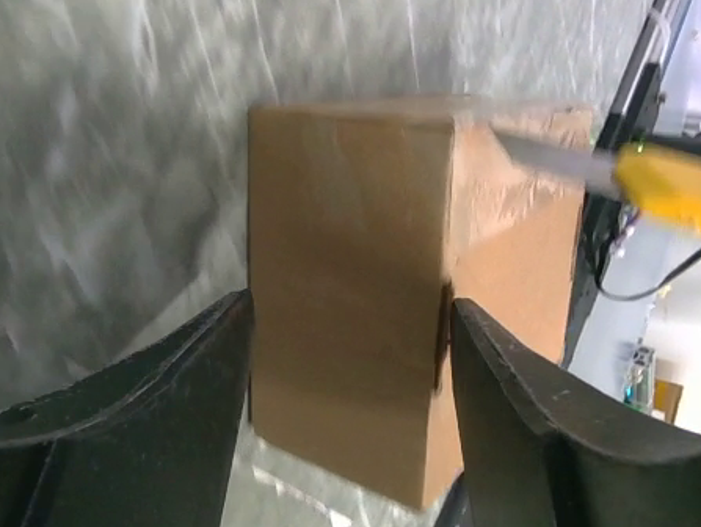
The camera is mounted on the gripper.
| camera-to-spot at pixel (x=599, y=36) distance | 15.9 inches |
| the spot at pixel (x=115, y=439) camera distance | 2.9 inches |
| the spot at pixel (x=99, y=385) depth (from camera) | 3.6 inches |
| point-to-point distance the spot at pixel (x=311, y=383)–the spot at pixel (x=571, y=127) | 4.2 inches |
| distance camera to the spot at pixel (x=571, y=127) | 7.1 inches |
